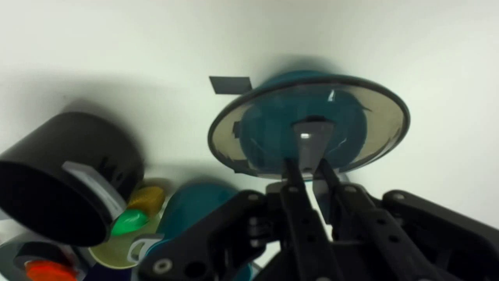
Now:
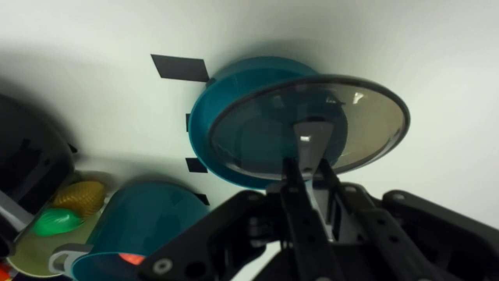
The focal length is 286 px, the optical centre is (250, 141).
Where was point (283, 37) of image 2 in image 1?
[310, 54]
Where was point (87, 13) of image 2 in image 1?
[163, 49]
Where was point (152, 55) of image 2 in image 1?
[209, 77]
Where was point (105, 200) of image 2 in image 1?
[164, 204]
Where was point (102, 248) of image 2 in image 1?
[173, 234]
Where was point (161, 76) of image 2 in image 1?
[216, 93]
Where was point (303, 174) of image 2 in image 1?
moved
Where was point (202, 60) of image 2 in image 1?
[248, 77]
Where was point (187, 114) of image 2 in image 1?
[234, 123]
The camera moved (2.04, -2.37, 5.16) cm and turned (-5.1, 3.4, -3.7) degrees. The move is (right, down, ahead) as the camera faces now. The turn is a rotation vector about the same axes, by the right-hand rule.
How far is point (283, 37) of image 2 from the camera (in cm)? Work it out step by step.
In image 1: (310, 54)
Lens distortion: small
Corrected for the turn = (310, 54) rotated by (5.1, -3.4, 3.7) degrees = (300, 30)
Parallax in x = 300 − 283 = 17 px
Pixels from centre = 300 − 250 = 50 px
Depth = (focal length × move right − pixels from centre × move ahead) ÷ parallax = (286 × 2.04 − 50 × 5.16) ÷ 17 = (583.44 − 258) ÷ 17 = 325.44 ÷ 17 = 19.1 cm
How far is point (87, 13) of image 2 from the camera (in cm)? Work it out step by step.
In image 1: (163, 49)
Lens distortion: small
Corrected for the turn = (163, 49) rotated by (5.1, -3.4, 3.7) degrees = (148, 11)
Parallax in x = 148 − 87 = 61 px
Pixels from centre = 148 − 250 = -102 px
Depth = (focal length × move right − pixels from centre × move ahead) ÷ parallax = (286 × 2.04 − (-102) × 5.16) ÷ 61 = (583.44 − (-526.32)) ÷ 61 = 1109.76 ÷ 61 = 18.2 cm
